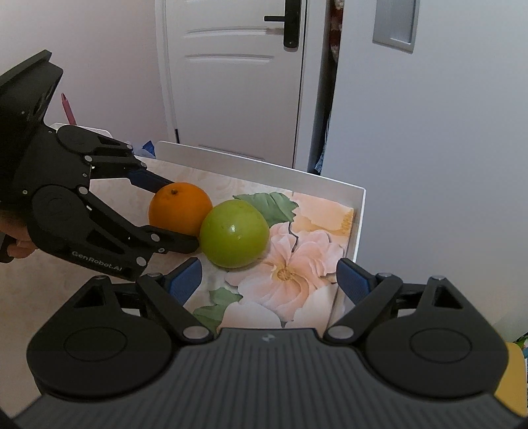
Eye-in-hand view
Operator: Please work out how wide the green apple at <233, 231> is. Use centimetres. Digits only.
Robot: 5.4
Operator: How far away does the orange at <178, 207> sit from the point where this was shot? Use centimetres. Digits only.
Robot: 19.4
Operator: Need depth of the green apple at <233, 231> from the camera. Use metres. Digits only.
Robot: 0.179
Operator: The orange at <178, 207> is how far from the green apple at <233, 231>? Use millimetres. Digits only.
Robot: 54
